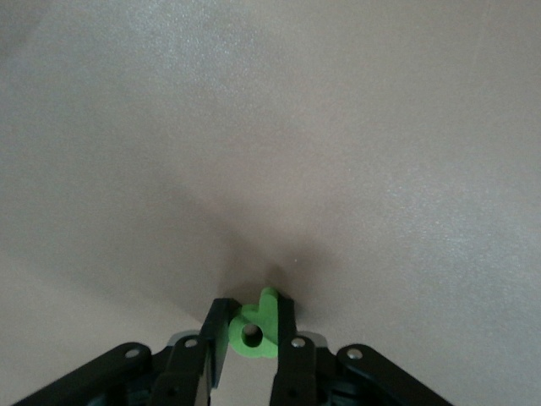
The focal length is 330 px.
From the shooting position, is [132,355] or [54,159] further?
[54,159]

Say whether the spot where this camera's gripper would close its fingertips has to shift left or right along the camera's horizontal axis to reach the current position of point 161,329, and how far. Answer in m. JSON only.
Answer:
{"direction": "left", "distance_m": 0.045}

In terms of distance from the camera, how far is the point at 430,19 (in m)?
0.126

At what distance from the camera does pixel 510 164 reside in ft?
0.436

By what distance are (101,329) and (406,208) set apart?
158 mm

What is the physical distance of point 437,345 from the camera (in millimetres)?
150

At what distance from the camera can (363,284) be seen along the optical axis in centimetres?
14.8

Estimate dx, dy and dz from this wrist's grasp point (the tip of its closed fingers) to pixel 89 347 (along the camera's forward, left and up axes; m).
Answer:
(0.003, 0.084, -0.010)

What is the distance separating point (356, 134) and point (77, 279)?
0.490 feet

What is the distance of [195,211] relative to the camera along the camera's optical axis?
5.86 inches

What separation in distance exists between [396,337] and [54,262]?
6.65 inches

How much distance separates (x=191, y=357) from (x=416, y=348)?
0.344ft

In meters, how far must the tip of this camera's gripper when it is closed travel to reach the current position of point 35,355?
0.116

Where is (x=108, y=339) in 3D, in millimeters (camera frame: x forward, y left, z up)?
(165, 84, -68)

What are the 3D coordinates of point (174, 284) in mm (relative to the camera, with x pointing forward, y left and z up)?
(157, 47, -37)

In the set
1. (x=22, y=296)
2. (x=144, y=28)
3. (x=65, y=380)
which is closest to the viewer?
(x=65, y=380)

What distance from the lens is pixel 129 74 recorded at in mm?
140

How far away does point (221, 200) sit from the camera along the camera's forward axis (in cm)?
14.7

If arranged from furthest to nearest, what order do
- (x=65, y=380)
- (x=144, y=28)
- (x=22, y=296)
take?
(x=22, y=296), (x=144, y=28), (x=65, y=380)

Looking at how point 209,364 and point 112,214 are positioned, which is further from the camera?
point 112,214

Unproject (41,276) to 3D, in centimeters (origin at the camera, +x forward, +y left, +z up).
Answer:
(16.2, 11.6, -3.5)

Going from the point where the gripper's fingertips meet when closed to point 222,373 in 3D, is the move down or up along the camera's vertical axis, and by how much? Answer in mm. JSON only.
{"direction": "down", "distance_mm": 21}

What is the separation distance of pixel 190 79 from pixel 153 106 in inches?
0.80

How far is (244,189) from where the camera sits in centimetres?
14.5

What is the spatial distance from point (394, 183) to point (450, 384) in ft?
0.328

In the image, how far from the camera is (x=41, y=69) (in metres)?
0.143
